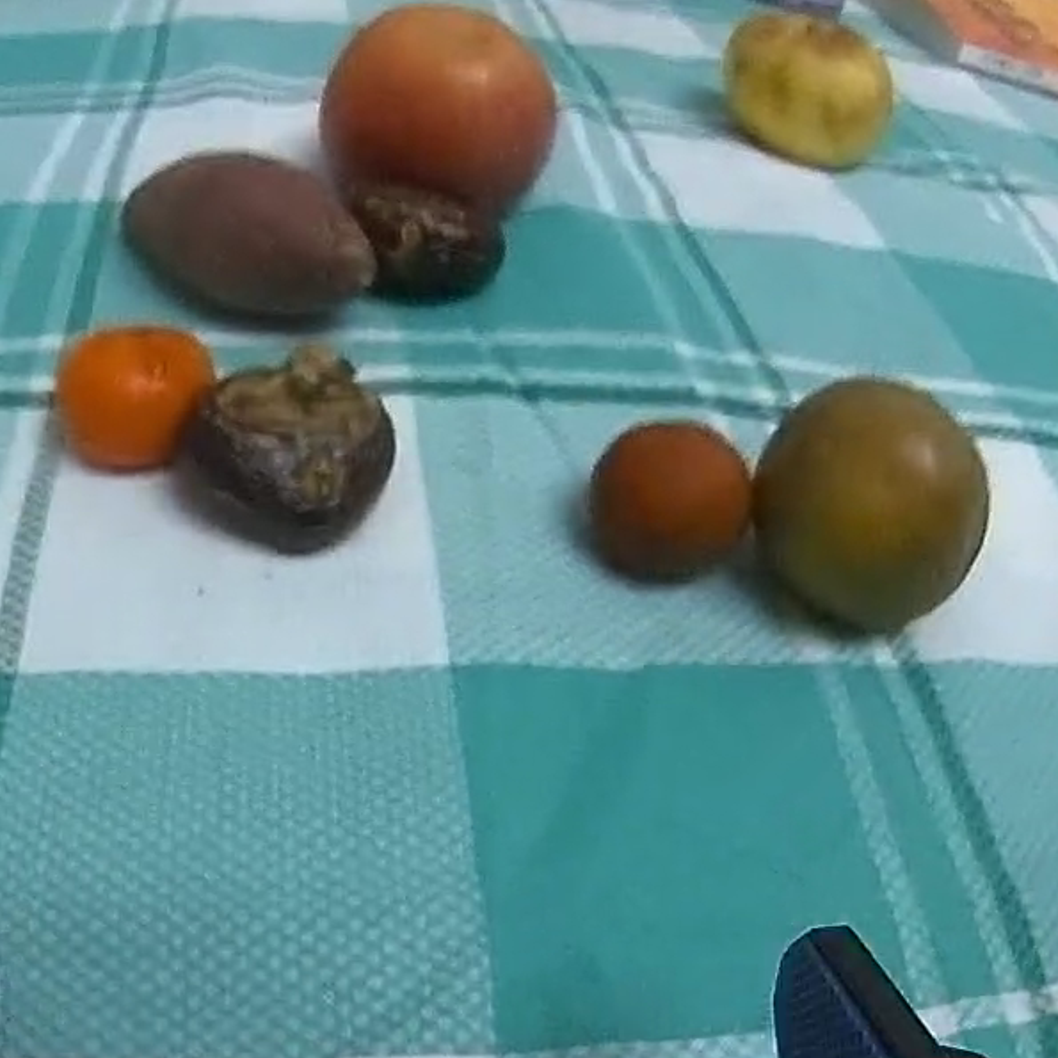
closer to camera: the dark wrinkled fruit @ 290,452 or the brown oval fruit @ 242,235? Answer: The dark wrinkled fruit.
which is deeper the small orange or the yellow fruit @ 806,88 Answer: The yellow fruit.
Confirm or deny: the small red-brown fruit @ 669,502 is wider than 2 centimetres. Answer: Yes.
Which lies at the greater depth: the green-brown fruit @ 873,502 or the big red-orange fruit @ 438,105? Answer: The big red-orange fruit.
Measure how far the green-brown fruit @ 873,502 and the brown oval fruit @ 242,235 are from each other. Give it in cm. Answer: 15.1 centimetres.
